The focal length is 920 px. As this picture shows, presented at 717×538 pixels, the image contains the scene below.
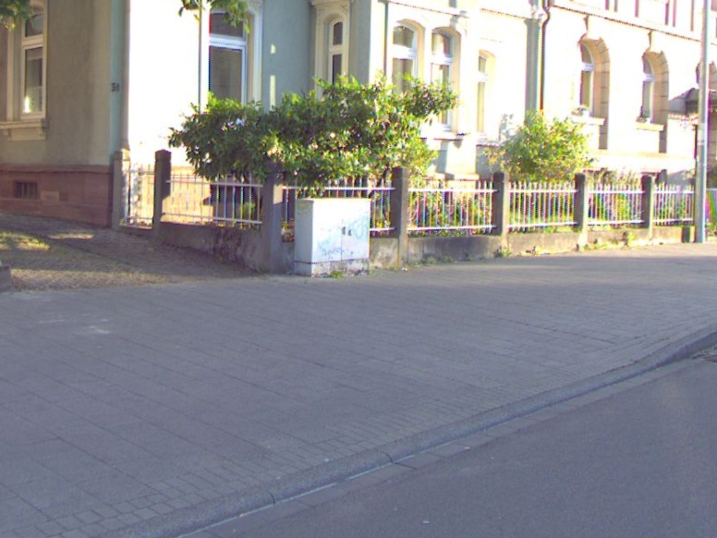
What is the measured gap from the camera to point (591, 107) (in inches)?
998

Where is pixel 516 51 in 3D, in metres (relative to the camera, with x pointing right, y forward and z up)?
(3.58, 22.43, 4.93)

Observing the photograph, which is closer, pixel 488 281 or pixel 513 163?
pixel 488 281

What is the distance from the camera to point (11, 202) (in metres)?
16.0

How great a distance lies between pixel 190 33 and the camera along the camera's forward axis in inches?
590

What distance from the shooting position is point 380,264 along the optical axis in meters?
13.1

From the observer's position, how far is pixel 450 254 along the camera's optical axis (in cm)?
1447

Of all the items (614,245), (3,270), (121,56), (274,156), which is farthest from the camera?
(614,245)

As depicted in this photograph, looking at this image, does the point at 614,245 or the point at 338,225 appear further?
the point at 614,245

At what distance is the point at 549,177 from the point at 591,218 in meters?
2.61

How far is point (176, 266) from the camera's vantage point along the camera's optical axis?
11328mm

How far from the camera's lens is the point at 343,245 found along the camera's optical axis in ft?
40.1

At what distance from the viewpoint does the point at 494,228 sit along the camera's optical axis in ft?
51.9

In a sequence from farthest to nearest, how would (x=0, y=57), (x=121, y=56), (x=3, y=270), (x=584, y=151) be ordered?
(x=584, y=151) > (x=0, y=57) > (x=121, y=56) > (x=3, y=270)

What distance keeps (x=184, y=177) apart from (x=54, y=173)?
227 cm

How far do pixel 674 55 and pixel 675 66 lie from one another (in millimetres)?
278

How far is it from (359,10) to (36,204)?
6673 mm

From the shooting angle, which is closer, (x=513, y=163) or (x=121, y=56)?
(x=121, y=56)

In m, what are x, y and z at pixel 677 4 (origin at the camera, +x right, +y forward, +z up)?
(9.03, 28.63, 7.46)

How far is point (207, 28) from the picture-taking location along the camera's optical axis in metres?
15.1

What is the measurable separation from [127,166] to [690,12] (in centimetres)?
2109

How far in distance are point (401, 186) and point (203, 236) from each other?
9.80 ft

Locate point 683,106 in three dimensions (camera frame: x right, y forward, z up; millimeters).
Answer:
(9263, 29217, 4639)
